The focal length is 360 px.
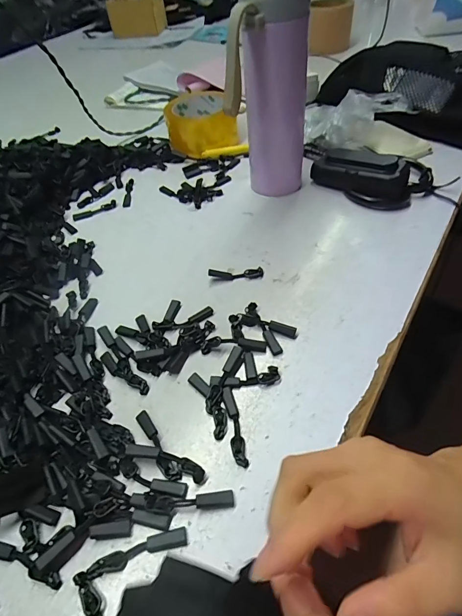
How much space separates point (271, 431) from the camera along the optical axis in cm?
26.0

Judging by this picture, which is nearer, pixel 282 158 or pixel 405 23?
pixel 282 158

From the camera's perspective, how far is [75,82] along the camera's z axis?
1055 mm

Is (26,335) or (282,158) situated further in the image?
(282,158)

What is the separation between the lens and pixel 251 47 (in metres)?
0.33

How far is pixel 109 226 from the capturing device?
43.9 cm

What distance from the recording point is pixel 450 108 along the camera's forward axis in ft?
1.53

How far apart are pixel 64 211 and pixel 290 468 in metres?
0.42

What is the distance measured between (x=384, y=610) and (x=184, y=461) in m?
0.14

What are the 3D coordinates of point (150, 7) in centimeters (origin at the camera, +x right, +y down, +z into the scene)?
(-21.0, -78.3, 94.8)

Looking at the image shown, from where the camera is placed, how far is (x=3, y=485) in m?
0.23

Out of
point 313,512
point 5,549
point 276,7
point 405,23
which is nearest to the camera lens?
point 313,512

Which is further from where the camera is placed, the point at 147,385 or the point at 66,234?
the point at 66,234

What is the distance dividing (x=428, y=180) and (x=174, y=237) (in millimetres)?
297

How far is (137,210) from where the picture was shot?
45.9 centimetres

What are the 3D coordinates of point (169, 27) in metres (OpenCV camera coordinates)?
(-0.173, -0.788, 1.023)

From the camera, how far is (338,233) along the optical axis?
15.27 inches

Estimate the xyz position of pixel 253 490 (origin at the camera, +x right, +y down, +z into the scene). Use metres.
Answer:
(0.014, 0.119, 0.236)

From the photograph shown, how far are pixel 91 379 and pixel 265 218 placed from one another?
258 mm

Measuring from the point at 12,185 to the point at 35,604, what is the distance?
1.399ft

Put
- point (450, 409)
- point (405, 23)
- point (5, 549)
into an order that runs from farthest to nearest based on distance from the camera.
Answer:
point (405, 23) → point (450, 409) → point (5, 549)

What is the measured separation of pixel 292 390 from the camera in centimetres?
27.8

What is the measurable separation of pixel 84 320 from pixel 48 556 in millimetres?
187
